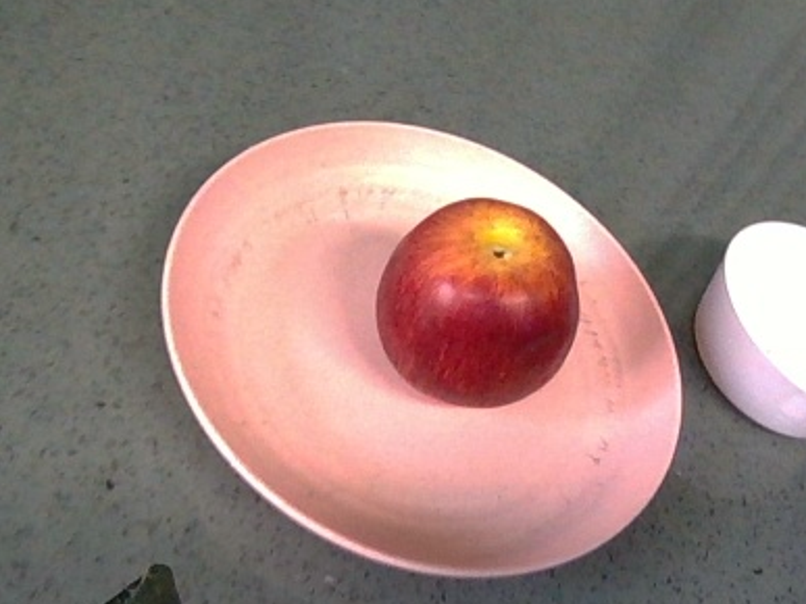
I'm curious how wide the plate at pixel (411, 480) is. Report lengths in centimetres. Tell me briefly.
21.6 cm, roughly.
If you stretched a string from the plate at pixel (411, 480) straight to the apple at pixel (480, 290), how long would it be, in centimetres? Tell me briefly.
That's roughly 7.8 cm.
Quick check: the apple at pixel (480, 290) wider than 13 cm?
nope
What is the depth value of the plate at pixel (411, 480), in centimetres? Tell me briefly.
Roughly 32.3 cm.
